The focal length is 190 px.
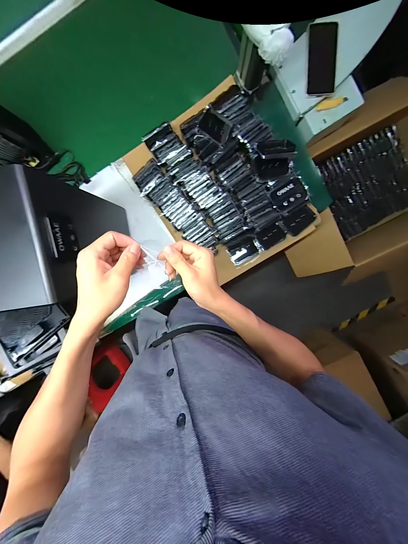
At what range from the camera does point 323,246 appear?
2.226 feet

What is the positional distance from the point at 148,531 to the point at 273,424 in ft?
0.397

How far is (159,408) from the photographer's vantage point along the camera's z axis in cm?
21.8

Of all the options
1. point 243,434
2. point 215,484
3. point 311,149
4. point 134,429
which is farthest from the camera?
point 311,149

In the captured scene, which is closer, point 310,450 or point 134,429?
point 310,450

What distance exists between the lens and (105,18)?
480 mm

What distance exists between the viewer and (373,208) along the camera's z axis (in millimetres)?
822

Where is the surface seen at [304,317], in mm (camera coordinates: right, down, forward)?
(698, 314, 1341)

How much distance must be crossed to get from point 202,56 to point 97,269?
70.5 cm

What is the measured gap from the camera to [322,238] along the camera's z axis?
67.7cm

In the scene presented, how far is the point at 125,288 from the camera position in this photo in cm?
26.6

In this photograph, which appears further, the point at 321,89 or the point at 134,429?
the point at 321,89

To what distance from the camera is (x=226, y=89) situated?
1.720ft

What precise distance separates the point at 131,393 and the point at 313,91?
31.20 inches

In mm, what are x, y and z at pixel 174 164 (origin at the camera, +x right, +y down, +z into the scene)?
(-80, -293, 527)

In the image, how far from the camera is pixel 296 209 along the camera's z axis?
523mm

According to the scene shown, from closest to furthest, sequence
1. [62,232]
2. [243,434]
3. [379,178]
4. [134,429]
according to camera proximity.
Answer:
[243,434] → [134,429] → [62,232] → [379,178]

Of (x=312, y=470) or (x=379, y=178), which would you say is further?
(x=379, y=178)

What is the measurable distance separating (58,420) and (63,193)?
1.463 feet

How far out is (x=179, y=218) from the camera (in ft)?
1.791

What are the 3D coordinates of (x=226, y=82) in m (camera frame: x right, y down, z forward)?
(0.060, -0.510, 0.520)

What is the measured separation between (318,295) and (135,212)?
1.196 meters

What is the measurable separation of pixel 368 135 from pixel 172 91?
786 millimetres
